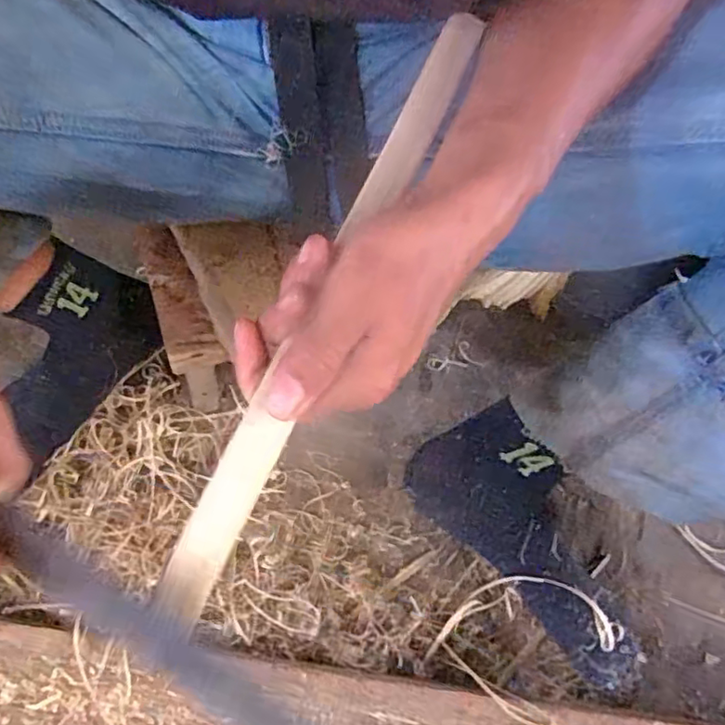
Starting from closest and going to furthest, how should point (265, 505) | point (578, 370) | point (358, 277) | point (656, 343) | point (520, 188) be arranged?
point (358, 277) → point (520, 188) → point (656, 343) → point (578, 370) → point (265, 505)

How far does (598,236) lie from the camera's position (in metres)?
0.401

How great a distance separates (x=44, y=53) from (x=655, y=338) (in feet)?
1.270

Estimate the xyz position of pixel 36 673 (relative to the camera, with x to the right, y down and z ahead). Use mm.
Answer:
(-237, 226, 400)

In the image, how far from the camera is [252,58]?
1.133ft

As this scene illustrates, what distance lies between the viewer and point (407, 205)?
0.251 metres

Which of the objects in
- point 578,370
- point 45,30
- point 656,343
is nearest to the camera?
point 45,30

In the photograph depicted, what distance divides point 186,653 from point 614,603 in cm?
43.2

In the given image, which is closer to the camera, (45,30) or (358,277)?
(358,277)

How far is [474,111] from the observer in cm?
30.0

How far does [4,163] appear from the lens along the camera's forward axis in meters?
0.322

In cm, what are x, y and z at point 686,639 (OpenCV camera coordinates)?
(27.0, 23.7, 52.7)

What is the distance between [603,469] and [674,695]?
23.3cm

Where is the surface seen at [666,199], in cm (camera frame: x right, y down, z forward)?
(17.1, -9.1, 37.2)

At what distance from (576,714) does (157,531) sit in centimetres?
35.1

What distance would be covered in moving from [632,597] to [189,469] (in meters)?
0.402

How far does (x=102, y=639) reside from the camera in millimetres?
406

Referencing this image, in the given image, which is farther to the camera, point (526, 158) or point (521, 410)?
point (521, 410)

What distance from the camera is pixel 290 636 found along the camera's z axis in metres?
0.458

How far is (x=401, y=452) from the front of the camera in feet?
1.866

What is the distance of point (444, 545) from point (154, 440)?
0.274 m

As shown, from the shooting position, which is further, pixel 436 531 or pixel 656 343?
pixel 436 531

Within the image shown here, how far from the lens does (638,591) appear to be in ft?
1.764
